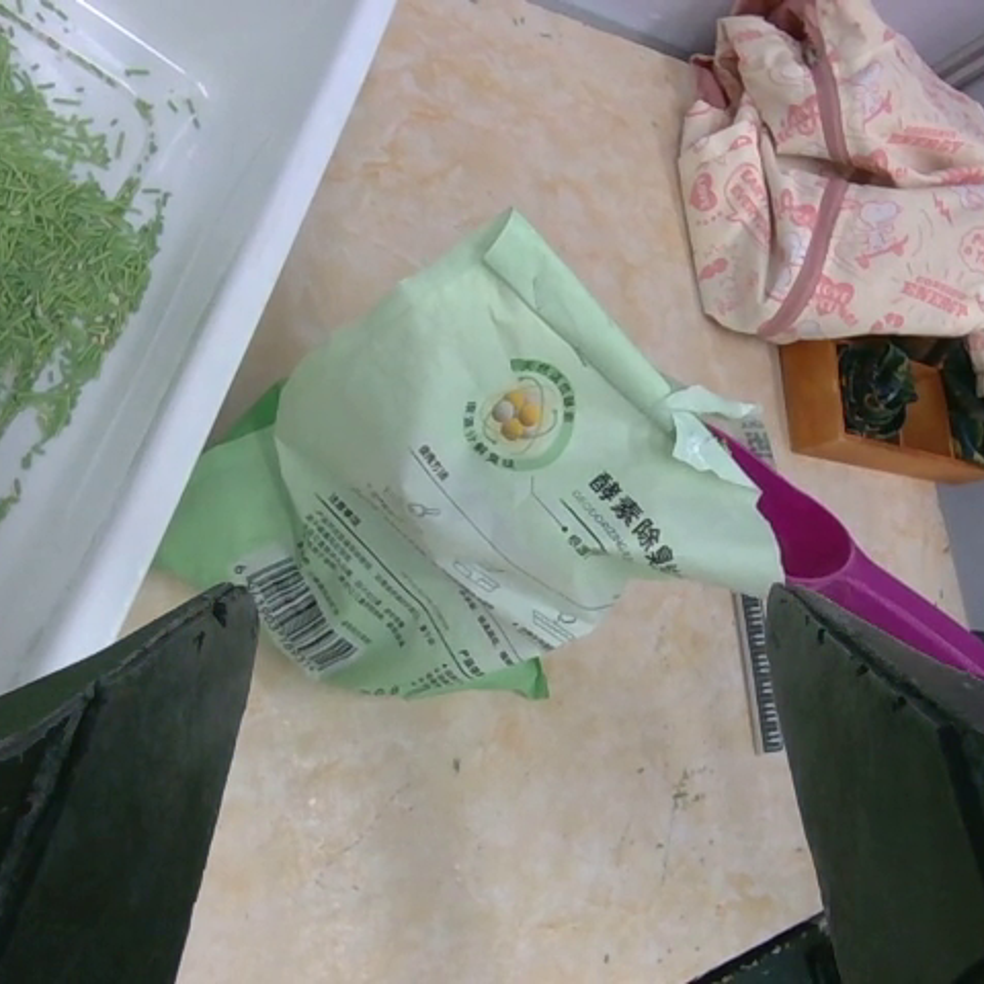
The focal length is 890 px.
Q1. If the image centre were the origin and the x-axis pointed right, would the box at (240, 267)'s x value be positive or negative?
A) positive
B) negative
A1. B

Q2. Trimming one side off the image so that the box at (240, 267) stays in, which side goes, the right or left?
A) left
B) right
A2. B

